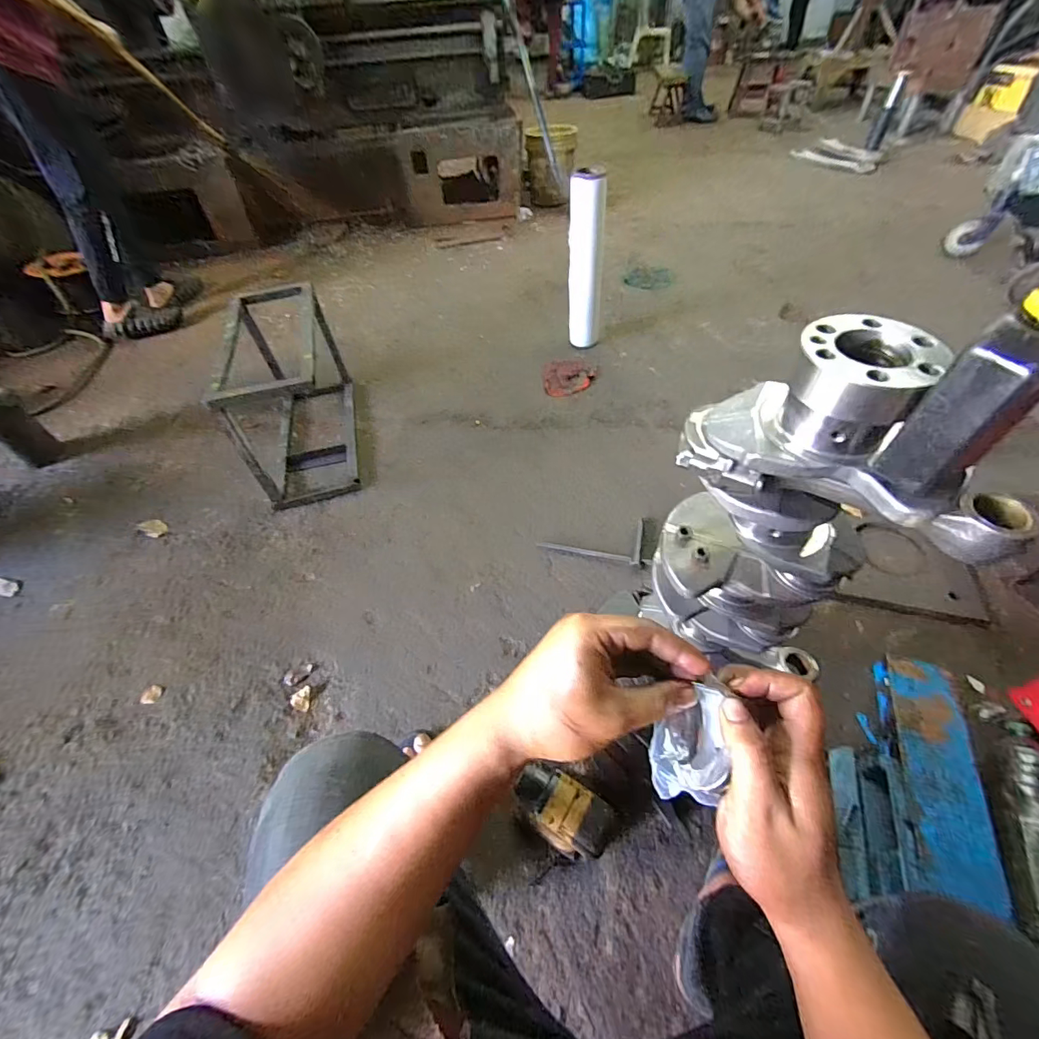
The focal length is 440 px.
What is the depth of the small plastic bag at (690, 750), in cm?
28.1
